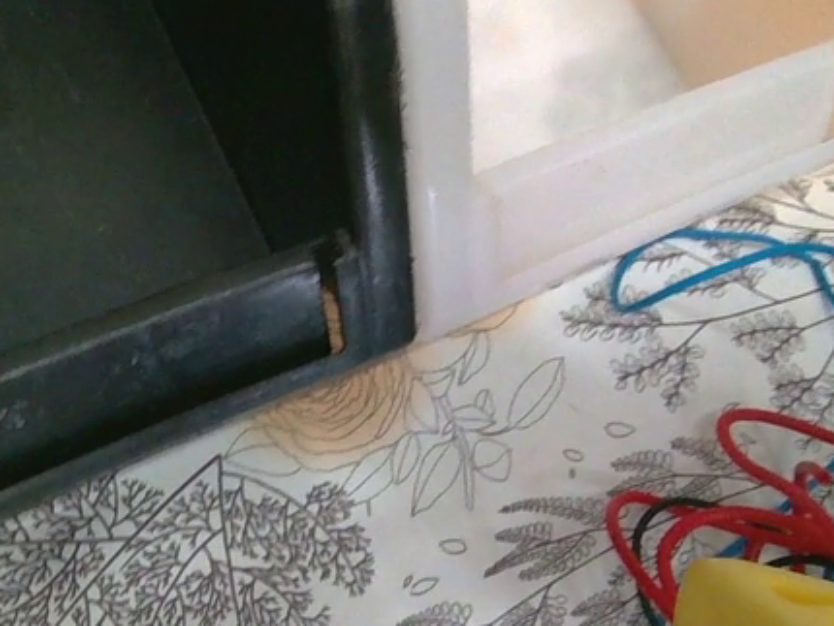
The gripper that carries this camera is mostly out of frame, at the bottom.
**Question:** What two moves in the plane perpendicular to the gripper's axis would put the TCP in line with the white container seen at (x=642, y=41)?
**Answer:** The gripper should go 8.6 cm right and 5.4 cm up.

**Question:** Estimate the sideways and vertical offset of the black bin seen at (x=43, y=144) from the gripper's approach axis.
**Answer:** In the gripper frame, pointing the fingers straight at the black bin seen at (x=43, y=144) calls for a shift of 6.0 cm left and 3.6 cm up.

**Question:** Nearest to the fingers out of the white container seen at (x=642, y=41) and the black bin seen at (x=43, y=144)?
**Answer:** The black bin sits closer.

